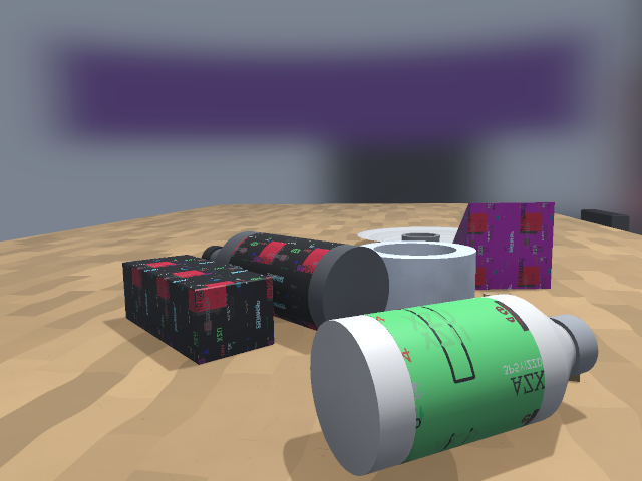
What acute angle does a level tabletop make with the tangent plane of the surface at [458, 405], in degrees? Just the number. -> 86
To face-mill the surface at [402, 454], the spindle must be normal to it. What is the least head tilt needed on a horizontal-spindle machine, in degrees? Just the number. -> 30
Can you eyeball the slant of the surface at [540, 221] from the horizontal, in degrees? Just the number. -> 90
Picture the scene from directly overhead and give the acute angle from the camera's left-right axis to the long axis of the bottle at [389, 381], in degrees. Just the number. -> 25
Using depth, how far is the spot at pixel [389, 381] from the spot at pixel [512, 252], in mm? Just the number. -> 362
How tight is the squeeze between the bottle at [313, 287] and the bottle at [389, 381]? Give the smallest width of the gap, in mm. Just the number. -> 91
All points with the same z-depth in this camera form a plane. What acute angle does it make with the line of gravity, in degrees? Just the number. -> 8
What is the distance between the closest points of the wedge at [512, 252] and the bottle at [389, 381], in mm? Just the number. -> 233
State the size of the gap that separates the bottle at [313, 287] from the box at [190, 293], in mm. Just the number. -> 12
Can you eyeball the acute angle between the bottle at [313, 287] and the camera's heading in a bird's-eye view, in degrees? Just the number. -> 41
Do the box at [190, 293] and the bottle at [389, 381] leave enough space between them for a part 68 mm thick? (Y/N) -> Y.
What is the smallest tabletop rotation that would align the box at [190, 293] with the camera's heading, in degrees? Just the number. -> 39
